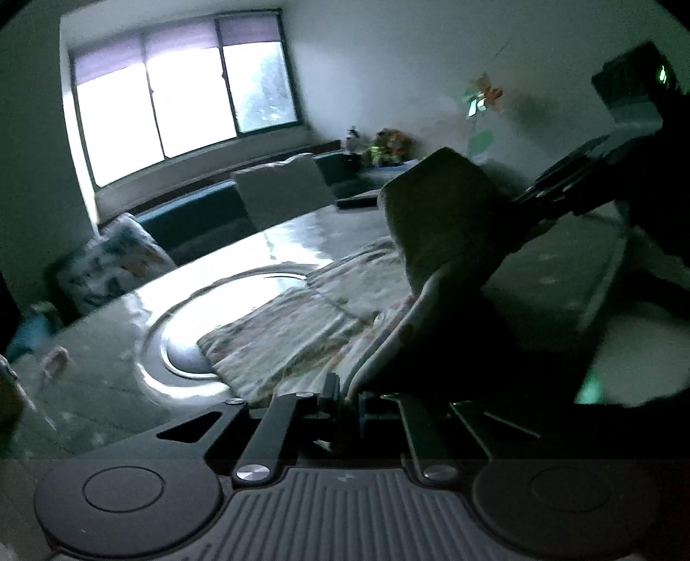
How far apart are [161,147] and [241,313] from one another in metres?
2.641

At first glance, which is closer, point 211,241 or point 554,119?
point 554,119

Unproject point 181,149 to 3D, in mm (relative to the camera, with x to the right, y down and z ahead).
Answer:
(-1460, -1334, 2303)

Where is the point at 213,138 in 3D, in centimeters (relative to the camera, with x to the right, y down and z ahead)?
(-121.4, -147.3, 243.4)

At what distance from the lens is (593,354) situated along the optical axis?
0.757ft

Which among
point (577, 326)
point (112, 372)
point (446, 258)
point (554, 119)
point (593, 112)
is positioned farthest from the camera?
point (554, 119)

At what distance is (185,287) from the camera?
1.790 ft

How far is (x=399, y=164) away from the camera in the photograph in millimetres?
2025

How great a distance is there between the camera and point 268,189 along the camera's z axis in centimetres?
193.5

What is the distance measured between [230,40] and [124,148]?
1.385 meters

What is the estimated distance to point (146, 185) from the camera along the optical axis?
210.7 centimetres

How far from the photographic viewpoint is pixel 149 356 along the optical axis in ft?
1.211

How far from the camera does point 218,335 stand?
1.248 feet

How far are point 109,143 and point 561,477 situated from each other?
3.057 meters

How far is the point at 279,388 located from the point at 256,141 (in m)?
2.881

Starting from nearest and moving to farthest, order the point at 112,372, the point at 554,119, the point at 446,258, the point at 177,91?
the point at 446,258 → the point at 112,372 → the point at 554,119 → the point at 177,91

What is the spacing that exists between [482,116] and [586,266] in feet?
4.763

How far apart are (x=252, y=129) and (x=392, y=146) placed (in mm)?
1426

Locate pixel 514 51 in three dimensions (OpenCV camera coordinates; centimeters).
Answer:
(86.4, -130.7, 111.7)

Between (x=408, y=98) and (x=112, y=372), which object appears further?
(x=408, y=98)

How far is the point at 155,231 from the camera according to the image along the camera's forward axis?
1.657 metres

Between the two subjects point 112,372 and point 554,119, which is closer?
point 112,372

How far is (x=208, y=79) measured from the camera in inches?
85.84
